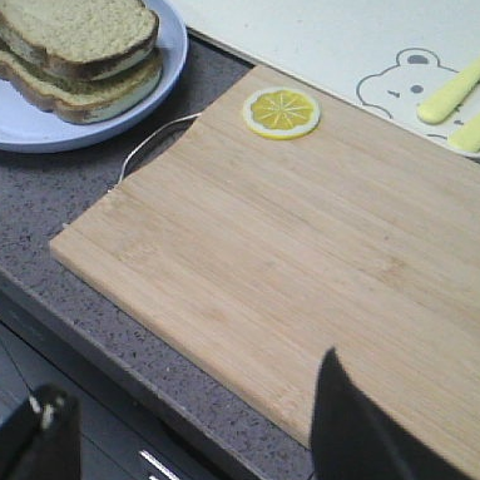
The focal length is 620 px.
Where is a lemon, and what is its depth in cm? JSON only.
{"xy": [281, 113], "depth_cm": 46.7}
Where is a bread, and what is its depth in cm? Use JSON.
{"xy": [73, 23], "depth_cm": 47.7}
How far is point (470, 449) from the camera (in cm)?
31.6
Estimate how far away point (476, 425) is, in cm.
32.3
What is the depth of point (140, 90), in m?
0.486
